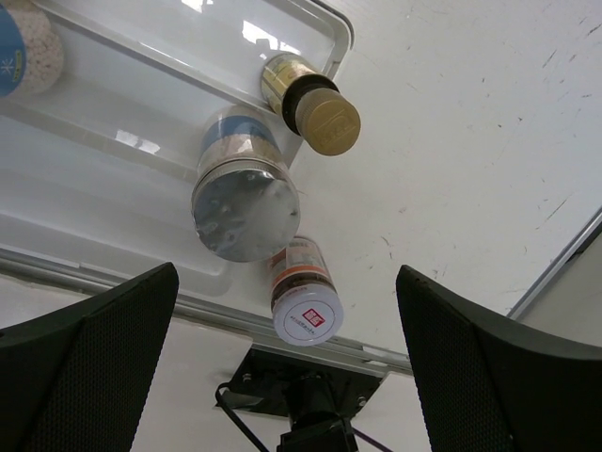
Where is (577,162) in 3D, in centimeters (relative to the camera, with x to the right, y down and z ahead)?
(30.1, -7.5, 39.8)

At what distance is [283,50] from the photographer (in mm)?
293

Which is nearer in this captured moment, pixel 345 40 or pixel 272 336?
pixel 345 40

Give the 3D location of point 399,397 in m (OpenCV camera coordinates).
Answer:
(0.145, 0.246, 0.543)

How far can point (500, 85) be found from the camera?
1.123ft

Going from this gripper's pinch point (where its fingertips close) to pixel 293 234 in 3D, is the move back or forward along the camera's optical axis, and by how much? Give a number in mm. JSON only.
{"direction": "forward", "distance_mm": 55}

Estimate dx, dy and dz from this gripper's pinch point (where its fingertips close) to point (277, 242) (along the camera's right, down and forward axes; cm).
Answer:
(-0.7, -1.1, 5.4)

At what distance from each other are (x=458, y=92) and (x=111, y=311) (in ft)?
1.132

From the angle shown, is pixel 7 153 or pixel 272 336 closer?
pixel 7 153

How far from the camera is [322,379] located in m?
0.468

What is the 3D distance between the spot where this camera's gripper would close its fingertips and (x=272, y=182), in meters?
0.056

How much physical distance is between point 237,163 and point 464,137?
26.8 cm

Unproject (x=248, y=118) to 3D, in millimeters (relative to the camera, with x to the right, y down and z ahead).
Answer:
(-39, -84, 272)

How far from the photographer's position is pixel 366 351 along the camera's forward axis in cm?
49.5

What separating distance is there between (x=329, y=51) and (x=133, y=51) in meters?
0.152

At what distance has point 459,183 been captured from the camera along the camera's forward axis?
15.18 inches

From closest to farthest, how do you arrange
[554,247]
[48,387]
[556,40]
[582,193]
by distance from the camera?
[48,387]
[556,40]
[582,193]
[554,247]

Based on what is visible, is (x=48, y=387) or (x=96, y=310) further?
(x=96, y=310)

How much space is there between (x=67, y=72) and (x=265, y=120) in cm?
15.3

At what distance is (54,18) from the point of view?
10.11 inches

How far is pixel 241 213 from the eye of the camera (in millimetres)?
190

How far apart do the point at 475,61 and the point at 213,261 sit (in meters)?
0.311

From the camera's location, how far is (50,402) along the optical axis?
75mm

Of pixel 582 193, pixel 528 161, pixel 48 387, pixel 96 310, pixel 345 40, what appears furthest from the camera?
pixel 582 193

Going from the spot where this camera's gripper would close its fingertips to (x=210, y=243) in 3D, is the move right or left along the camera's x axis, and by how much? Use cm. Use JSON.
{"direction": "left", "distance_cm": 4.2}

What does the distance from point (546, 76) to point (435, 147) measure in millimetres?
121

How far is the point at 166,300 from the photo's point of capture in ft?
0.451
